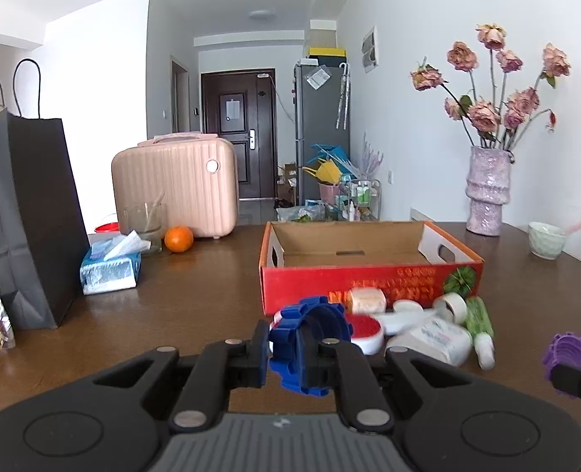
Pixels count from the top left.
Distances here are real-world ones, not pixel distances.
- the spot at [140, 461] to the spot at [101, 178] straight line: 3.2 m
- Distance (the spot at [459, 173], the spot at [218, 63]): 4.3 m
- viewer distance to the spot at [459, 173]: 1.2 m
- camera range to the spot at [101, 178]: 2.6 m
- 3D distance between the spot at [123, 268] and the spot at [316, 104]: 3.0 m
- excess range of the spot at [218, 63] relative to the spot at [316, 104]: 1.3 m
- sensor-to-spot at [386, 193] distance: 2.2 m
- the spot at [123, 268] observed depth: 0.5 m
